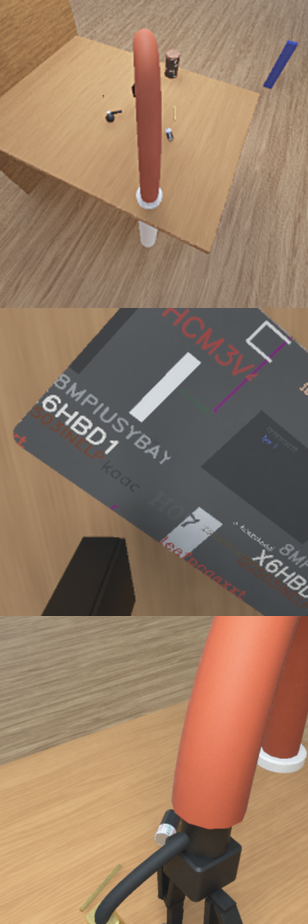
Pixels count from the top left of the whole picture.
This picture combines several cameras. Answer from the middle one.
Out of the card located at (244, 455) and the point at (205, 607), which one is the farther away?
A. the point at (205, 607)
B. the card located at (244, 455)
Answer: A
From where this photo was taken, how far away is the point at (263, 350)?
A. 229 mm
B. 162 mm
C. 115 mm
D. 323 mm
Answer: C
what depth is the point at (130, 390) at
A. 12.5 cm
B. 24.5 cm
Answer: A
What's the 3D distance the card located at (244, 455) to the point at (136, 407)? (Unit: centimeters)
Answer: 2.3 cm
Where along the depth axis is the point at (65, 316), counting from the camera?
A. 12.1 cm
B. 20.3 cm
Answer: A
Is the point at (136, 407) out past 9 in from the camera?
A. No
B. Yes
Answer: A
